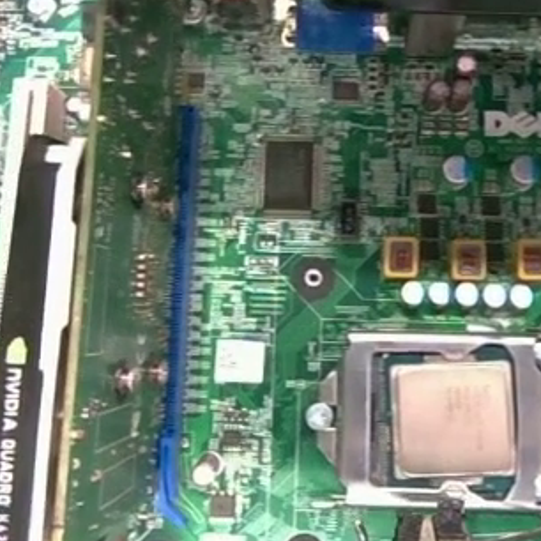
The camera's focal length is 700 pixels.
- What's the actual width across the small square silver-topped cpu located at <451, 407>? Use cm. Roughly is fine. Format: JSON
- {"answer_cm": 3}
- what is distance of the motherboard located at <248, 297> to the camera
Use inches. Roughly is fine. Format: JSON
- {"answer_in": 8}
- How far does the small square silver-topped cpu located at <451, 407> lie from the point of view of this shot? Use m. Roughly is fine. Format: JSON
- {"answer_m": 0.19}
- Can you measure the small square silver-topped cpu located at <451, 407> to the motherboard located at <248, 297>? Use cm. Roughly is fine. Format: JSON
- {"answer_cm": 6}
